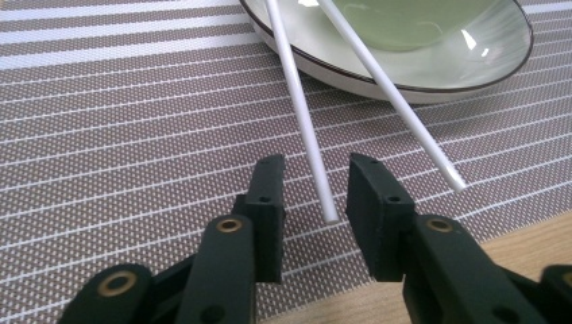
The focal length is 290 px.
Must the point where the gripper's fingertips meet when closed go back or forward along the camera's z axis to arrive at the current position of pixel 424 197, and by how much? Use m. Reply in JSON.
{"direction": "forward", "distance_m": 0.024}

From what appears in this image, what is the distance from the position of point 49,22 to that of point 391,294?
0.24m

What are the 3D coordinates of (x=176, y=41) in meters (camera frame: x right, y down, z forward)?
(-0.068, -0.074, 0.179)

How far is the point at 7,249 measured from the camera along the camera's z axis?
0.11 m

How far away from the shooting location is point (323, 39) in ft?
0.60

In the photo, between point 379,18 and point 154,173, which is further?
point 379,18

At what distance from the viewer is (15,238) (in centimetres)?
11.0

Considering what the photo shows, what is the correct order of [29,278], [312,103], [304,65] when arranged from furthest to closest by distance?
[312,103] → [304,65] → [29,278]

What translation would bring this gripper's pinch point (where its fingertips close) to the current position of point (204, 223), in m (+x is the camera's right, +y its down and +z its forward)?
(-0.043, 0.018, 0.006)

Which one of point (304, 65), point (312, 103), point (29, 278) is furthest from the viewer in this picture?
point (312, 103)

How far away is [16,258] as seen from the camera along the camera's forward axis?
10.6 centimetres

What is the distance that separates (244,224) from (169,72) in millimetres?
127

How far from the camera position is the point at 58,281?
4.07 inches

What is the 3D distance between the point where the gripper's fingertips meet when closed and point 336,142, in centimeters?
4.3

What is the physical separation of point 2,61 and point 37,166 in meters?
0.08

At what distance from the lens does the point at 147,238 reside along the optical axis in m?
0.11

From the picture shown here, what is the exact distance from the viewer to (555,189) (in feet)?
0.48

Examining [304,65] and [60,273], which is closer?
[60,273]

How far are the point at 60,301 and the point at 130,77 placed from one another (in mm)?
111

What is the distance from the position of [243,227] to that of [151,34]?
16.3 cm

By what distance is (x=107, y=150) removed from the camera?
0.438ft

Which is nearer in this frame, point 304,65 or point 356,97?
point 304,65

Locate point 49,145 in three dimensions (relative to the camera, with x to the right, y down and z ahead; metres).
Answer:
(-0.108, -0.008, 0.132)

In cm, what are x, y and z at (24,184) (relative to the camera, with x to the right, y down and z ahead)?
(-10.9, 0.9, 12.1)

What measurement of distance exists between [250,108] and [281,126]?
2.0 centimetres

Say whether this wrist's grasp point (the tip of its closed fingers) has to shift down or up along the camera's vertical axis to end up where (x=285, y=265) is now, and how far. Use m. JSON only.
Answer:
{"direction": "down", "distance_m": 0.033}

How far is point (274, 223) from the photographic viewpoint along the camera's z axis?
0.07 meters
